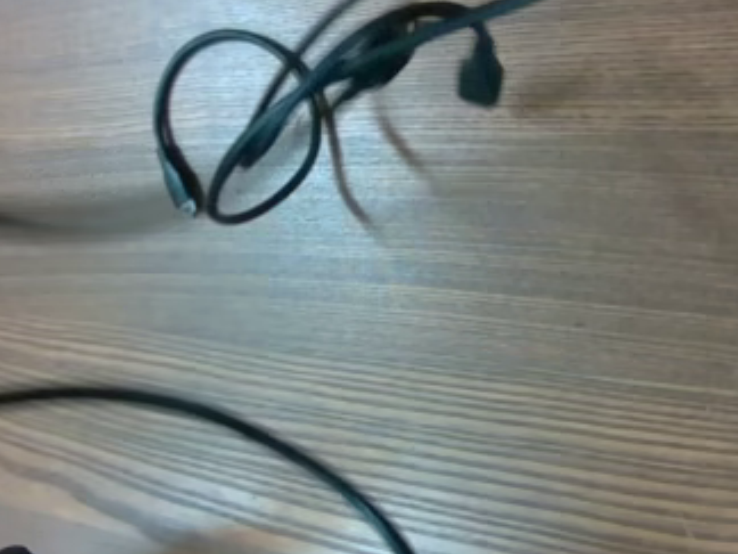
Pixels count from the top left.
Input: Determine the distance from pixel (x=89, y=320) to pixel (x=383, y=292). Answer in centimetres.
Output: 22.6 cm.
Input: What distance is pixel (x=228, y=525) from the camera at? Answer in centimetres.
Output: 47.6 cm.
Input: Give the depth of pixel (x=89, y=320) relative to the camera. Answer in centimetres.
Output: 51.4 cm.
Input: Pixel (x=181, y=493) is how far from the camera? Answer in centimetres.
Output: 49.2 cm.
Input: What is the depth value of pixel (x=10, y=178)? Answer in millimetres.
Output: 535 mm.
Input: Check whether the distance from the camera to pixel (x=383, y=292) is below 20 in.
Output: Yes.
